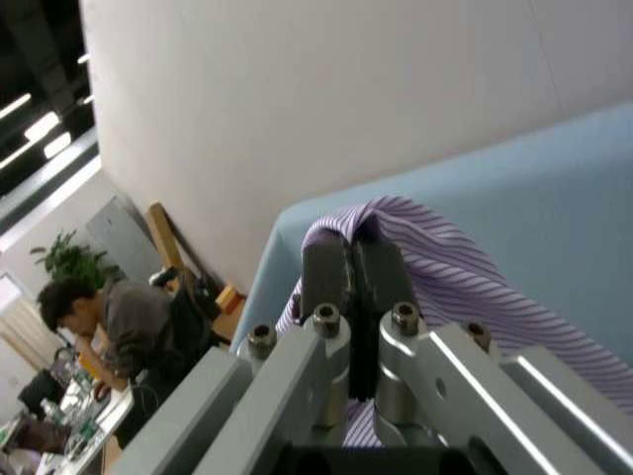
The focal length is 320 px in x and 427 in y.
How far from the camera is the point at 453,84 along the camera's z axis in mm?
789

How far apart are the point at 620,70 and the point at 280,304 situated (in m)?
1.24

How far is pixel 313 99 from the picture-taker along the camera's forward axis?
3.743 feet

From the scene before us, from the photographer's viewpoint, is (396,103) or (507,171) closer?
(507,171)

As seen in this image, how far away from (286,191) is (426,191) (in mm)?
913

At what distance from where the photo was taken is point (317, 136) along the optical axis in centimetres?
123.8

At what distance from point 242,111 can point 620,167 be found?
1311mm

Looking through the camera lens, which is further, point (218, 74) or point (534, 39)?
point (218, 74)

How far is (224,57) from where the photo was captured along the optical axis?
1343 mm

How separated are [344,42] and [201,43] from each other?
770 millimetres

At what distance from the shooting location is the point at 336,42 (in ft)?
3.09

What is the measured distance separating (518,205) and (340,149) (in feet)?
2.13

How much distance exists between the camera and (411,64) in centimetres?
83.2

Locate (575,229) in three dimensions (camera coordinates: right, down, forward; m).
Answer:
(0.510, -0.015, 0.614)

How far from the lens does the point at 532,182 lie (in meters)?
0.64

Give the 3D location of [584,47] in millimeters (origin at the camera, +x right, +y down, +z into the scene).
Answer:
(503, -267, 586)

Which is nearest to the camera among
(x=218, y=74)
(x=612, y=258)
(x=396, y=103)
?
(x=612, y=258)

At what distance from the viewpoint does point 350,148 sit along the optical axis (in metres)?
1.16

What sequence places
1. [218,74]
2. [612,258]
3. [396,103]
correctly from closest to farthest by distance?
[612,258], [396,103], [218,74]

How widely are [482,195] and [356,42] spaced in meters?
0.46

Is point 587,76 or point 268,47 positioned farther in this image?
point 268,47

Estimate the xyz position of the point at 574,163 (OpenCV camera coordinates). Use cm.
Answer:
(47.1, -10.2, 56.9)

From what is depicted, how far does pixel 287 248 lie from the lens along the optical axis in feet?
5.20
